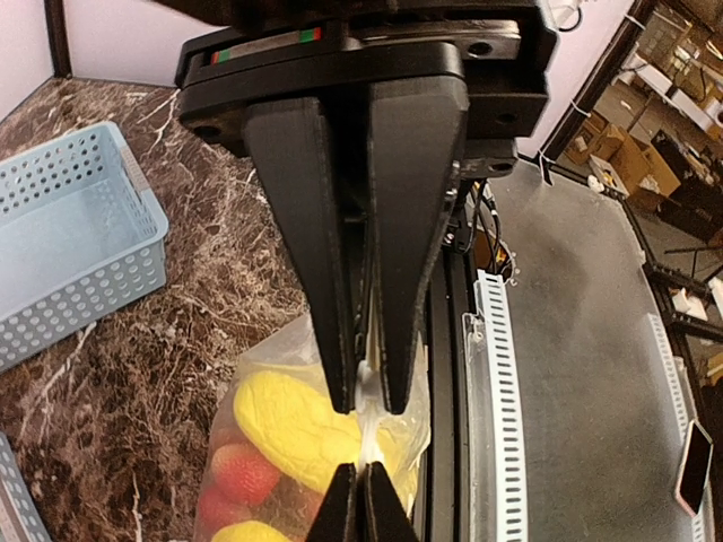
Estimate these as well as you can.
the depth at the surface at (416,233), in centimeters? 8.0
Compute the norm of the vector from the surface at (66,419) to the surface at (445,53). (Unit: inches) 14.7
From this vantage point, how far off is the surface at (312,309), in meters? 0.091
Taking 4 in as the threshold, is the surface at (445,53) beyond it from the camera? No.
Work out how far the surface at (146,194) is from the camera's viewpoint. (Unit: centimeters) 32.1
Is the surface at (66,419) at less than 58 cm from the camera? Yes.
